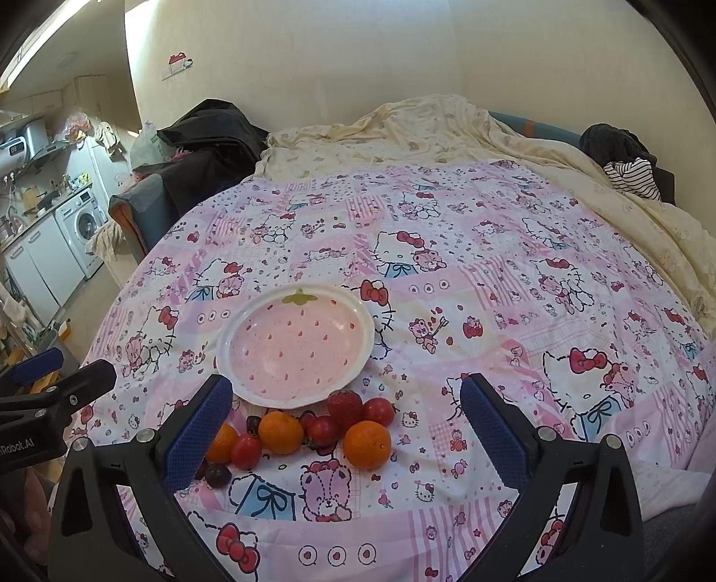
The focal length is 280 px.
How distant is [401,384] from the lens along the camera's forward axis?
0.269 meters

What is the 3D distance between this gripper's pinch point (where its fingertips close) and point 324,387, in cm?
17.1

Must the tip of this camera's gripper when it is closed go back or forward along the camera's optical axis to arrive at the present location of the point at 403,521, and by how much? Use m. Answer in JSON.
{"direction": "forward", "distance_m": 0.026}

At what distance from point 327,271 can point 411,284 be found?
0.429 feet

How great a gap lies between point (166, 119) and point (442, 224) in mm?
1720

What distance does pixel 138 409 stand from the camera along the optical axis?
250 millimetres

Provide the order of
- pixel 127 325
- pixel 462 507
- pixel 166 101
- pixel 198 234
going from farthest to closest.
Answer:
pixel 166 101 → pixel 198 234 → pixel 127 325 → pixel 462 507

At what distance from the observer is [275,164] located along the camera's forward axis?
1.057 meters

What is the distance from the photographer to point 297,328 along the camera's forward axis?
14.55 inches

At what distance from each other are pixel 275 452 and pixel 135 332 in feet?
1.039

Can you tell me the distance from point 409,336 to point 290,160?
1.078 m

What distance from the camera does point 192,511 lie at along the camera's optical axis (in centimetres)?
15.7

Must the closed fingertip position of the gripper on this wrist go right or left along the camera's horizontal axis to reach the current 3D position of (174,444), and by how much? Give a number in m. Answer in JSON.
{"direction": "left", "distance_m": 0.053}

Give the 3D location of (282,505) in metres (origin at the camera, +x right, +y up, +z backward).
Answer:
(-0.054, -0.174, -0.179)

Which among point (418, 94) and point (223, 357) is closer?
point (223, 357)

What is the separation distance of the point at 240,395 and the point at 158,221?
1.777 feet

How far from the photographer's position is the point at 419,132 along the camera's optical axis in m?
1.162

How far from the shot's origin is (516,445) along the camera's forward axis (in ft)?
0.199

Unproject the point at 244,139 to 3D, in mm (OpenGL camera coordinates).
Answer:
(-478, 734, -1070)

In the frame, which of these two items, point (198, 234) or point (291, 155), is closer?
point (198, 234)

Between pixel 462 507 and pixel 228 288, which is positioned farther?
pixel 228 288

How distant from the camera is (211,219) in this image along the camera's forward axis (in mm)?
580

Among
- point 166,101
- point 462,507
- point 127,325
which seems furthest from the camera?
point 166,101

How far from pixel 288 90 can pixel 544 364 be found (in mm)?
1698

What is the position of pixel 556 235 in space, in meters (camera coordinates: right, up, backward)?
(0.425, 0.126, -0.431)

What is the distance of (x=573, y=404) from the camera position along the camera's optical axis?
0.197 meters

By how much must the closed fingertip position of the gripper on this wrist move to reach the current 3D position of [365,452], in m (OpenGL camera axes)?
(0.014, -0.090, -0.070)
